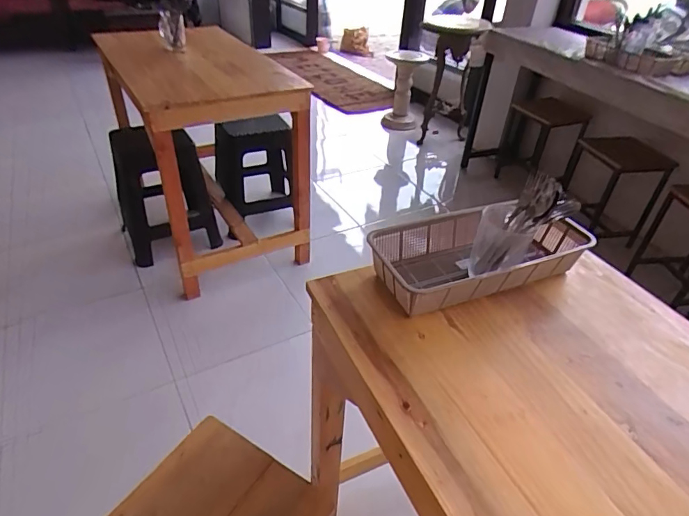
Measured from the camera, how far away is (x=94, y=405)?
1.38 meters

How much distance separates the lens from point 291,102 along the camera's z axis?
4.579 ft

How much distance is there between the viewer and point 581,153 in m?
2.09

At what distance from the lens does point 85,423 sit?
133.9cm

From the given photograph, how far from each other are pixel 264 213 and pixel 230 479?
138.1 cm

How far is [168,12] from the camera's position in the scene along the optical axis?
5.713 feet

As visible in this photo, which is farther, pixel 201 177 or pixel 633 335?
pixel 201 177

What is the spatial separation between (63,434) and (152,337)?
0.39 m

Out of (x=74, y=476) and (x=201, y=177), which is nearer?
(x=74, y=476)

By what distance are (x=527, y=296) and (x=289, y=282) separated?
1.27 meters

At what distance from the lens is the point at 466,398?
541 mm

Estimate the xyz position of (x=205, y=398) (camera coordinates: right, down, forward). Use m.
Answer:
(-0.424, 0.428, 1.381)

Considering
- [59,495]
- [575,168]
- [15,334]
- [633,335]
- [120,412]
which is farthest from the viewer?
[575,168]

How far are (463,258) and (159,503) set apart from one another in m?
0.63

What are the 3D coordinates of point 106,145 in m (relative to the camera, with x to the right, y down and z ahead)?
(-1.351, -0.637, 2.565)

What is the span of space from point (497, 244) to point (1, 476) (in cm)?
139.0

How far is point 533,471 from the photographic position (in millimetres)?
476

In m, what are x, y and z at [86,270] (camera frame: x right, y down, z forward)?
(-1.049, 0.050, 1.841)

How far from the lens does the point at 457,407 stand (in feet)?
1.74

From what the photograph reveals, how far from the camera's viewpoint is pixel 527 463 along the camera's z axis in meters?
0.48

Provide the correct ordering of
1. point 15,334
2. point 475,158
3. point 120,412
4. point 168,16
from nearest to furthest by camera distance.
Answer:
point 120,412, point 15,334, point 168,16, point 475,158

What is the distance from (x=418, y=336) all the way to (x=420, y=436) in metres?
0.14

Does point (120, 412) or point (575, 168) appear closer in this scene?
point (120, 412)
